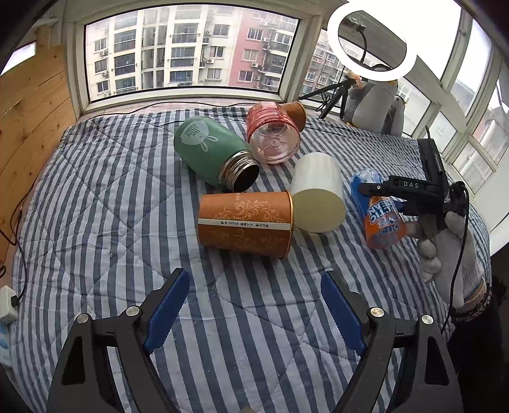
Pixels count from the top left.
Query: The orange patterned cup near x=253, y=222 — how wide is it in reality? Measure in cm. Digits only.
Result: 5.5
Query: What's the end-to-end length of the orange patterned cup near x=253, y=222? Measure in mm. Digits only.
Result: 83
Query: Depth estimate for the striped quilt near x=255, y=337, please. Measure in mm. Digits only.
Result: 158
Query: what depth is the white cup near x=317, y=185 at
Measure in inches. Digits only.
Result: 7.9
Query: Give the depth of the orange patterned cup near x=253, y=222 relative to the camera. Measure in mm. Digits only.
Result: 168
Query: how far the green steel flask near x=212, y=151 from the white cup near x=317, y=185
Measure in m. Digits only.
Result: 0.125
